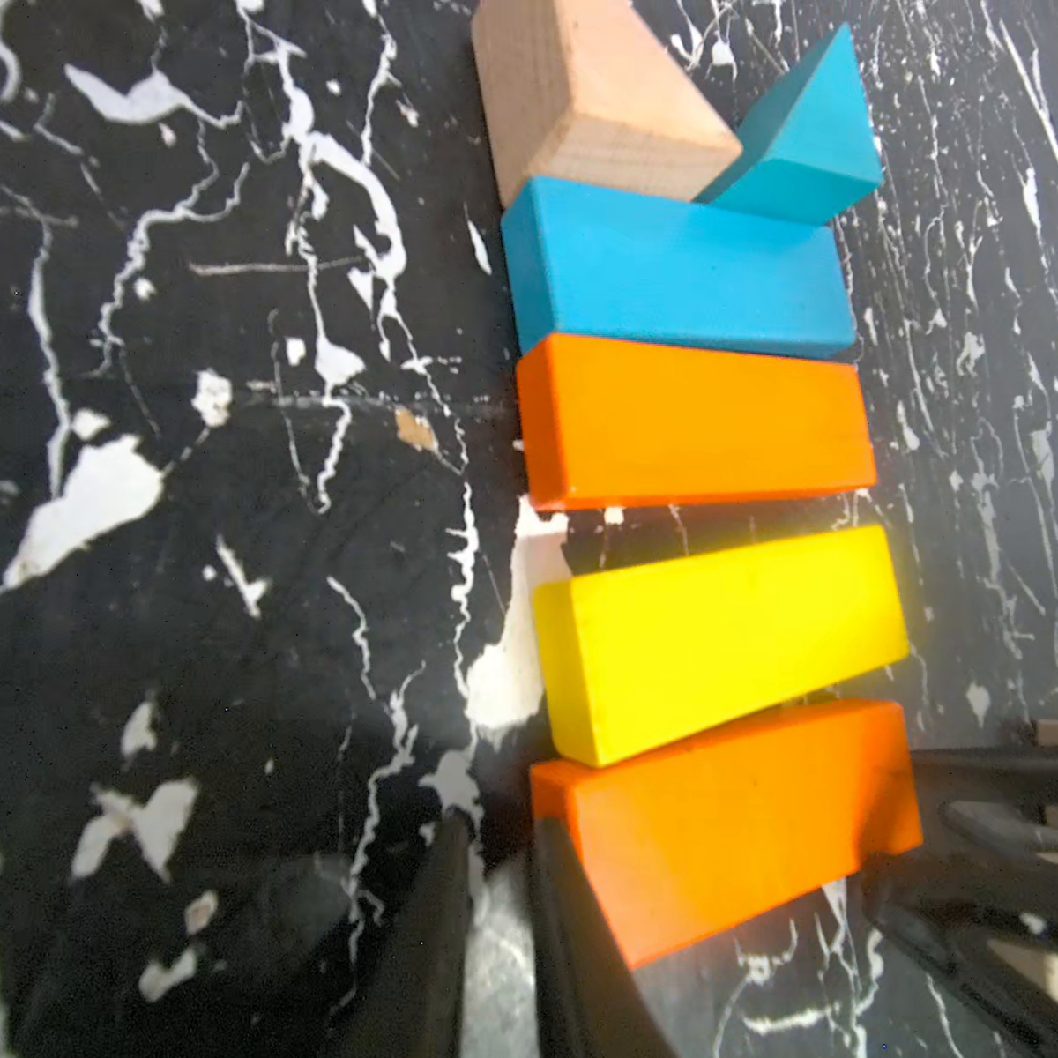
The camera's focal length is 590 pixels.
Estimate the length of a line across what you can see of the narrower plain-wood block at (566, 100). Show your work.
Physical size ≈ 4.3 cm
Opposite edges: (483, 103), (701, 96)
Size in the image = √((701 - 483)² + (103 - 96)²) = 218 px
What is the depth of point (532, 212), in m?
0.111
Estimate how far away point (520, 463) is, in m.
0.116
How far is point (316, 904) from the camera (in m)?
0.089
